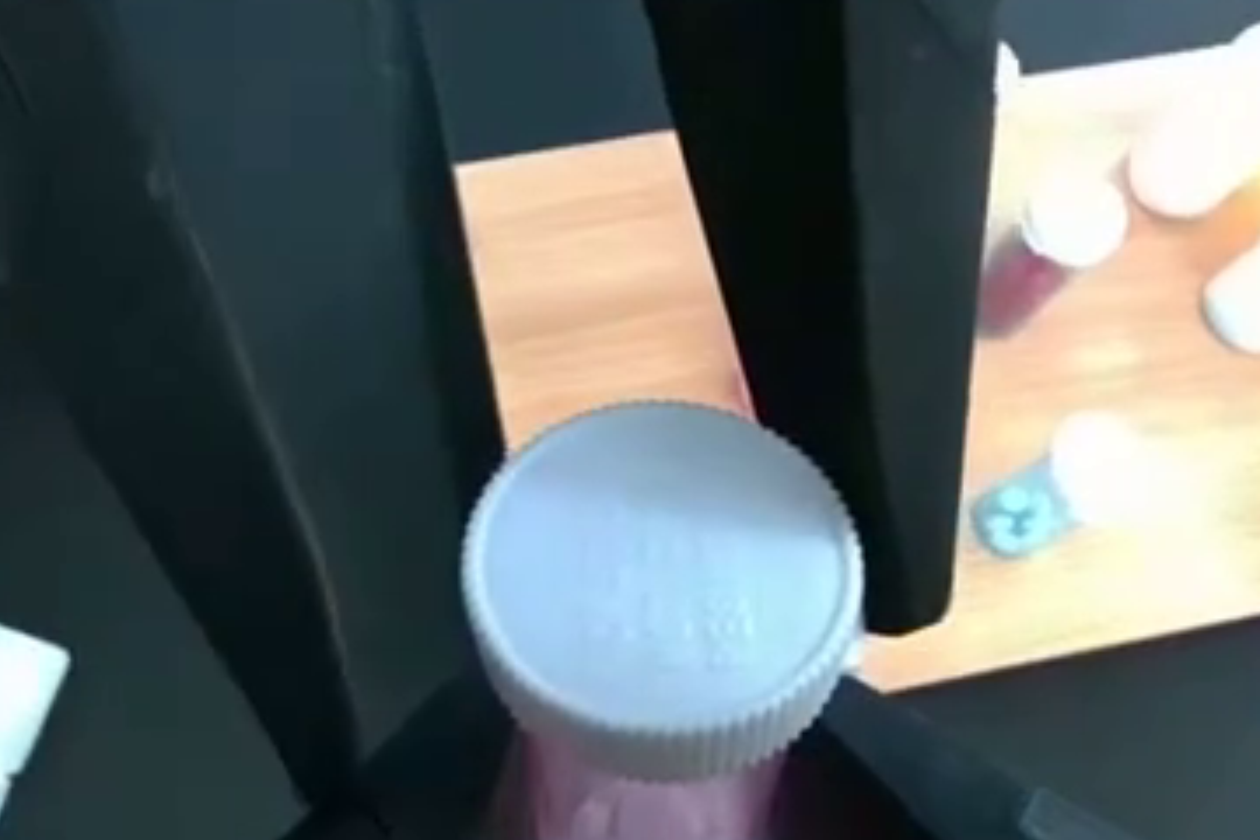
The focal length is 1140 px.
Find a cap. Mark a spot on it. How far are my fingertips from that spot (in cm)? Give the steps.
Where the fingertips would meet: at (676, 708), depth ≈ 10.9 cm
Cap: at (659, 544), depth ≈ 7.5 cm
Ahead = object depth - fingertip depth = 7.5 - 10.9 = -3.4 cm
Right of the fingertips ≈ -0.4 cm
Down from the fingertips ≈ -1.7 cm
Total distance = √(ahead² + right² + down²) = √((-3.4)² + (-0.4)² + (-1.7)²) = 3.8 cm
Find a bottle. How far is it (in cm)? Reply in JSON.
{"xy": [1219, 134], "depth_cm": 34.3}
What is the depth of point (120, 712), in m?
0.373
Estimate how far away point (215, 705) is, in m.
0.374
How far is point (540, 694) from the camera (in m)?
0.070
